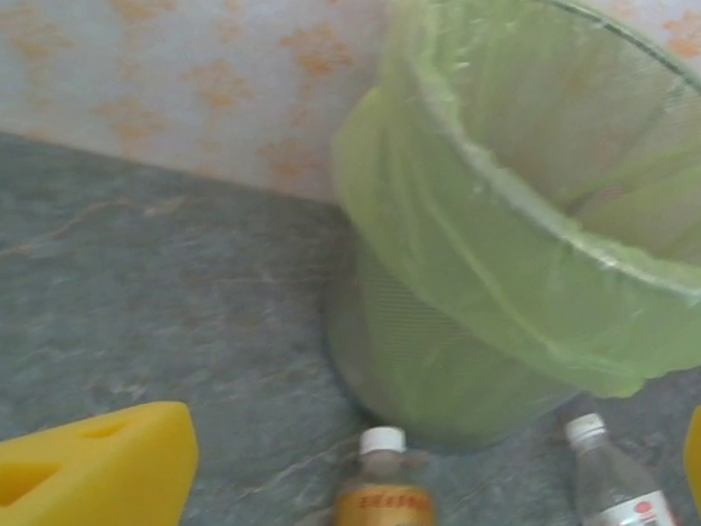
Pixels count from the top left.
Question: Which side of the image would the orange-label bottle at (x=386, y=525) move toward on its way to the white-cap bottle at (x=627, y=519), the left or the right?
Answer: right

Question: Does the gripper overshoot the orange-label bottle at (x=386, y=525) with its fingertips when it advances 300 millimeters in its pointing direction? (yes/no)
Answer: yes

